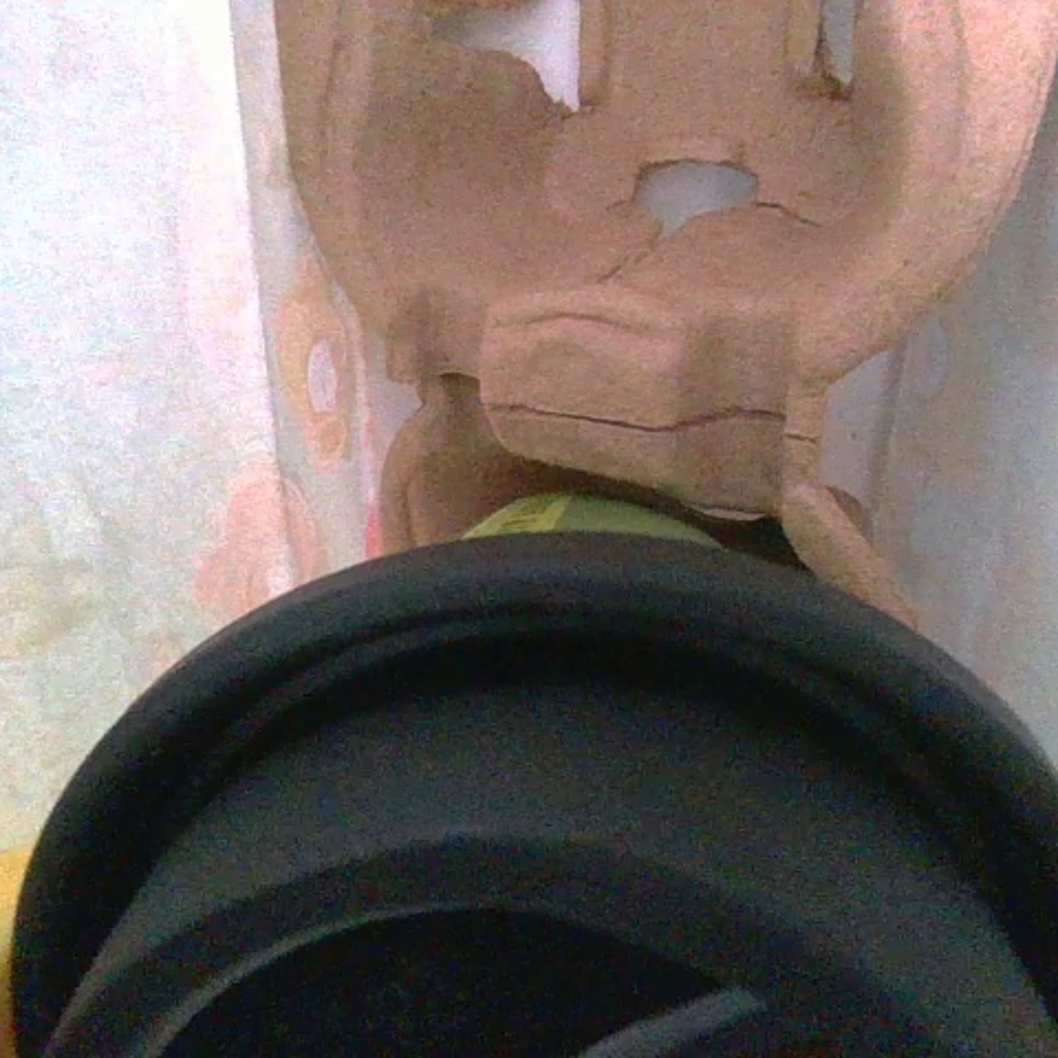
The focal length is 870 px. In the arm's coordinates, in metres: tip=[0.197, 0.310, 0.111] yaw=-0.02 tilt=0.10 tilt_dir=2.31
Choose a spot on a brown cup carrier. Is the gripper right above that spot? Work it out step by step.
Brown cup carrier: at (479, 199)
Where the gripper would land: (588, 529)
Gap right in the image ≈ -0.017 m
Gap up in the image ≈ 0.065 m
Image right, in the arm's axes = (cos(yaw), sin(yaw)) = (cos(-0.02), sin(-0.02)) = (1.000, -0.020)
Image up, in the arm's axes = (-sin(yaw), cos(yaw)) = (0.020, 1.000)
Move = gap right × image right + gap up × image up = -0.017 × (1.000, -0.020) + 0.065 × (0.020, 1.000) = (-0.016, 0.065) m
Goal = tip + move = (0.197, 0.310) + (-0.016, 0.065) = (0.181, 0.375) m
Distance to move = √((-0.016)² + 0.065²) = 0.067 m
Lined up (within 0.02 m)? 0.067 ≥ 0.02, so no
